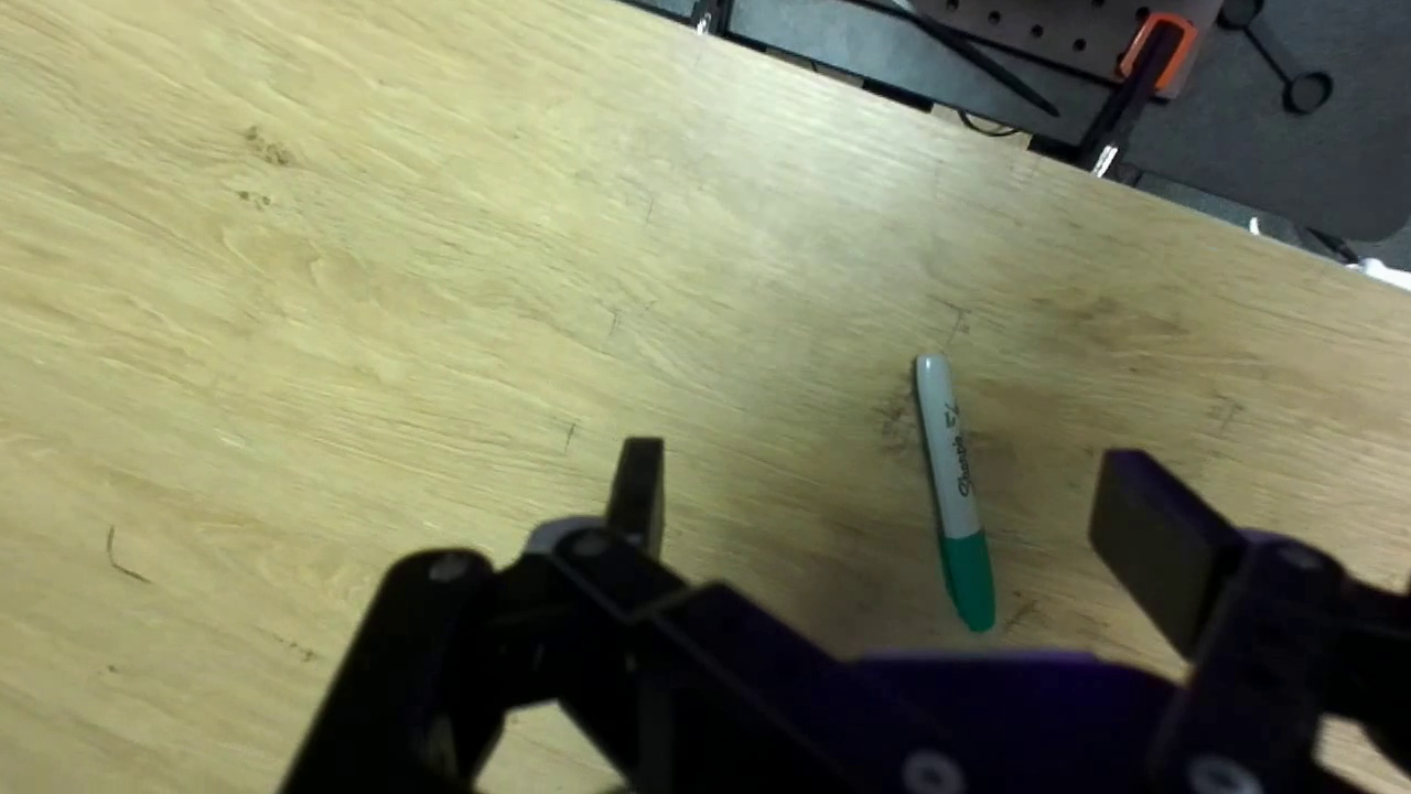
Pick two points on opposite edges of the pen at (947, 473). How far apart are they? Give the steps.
Actual size ≈ 13.6 cm
Edges: (924, 355), (979, 631)
Size in pixels = √((979 - 924)² + (631 - 355)²) = 281 px
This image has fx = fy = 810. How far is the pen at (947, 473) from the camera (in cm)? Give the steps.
Depth = focal length · actual size / size in pixels = 810 · 13.6 / 281 = 39.2 cm
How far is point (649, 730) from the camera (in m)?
0.10
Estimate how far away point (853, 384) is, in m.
0.38
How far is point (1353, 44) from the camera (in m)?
0.45
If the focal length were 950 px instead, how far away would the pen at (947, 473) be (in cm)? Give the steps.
Depth = focal length · actual size / size in pixels = 950 · 13.6 / 281 = 46.0 cm
